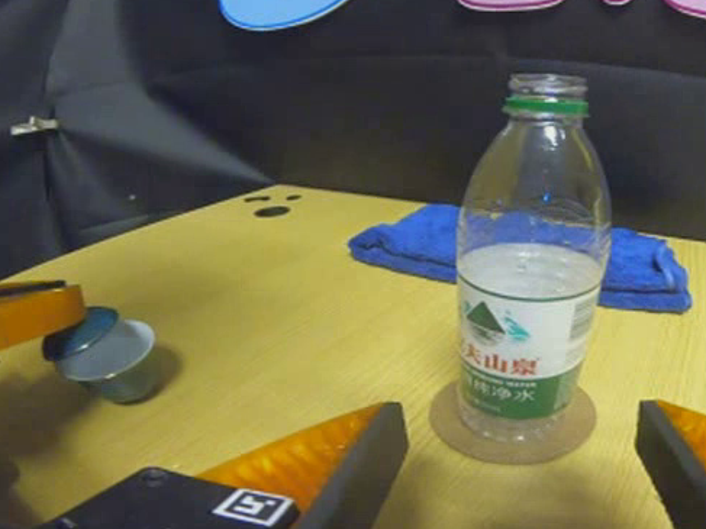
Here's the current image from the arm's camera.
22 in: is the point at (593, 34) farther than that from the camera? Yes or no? No.
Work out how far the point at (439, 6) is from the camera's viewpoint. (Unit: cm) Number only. 42.9
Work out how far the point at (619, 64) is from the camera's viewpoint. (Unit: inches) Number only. 14.0
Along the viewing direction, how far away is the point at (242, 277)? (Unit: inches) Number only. 17.7
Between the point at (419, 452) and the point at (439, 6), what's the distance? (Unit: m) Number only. 0.510
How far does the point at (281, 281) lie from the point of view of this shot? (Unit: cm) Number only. 43.0
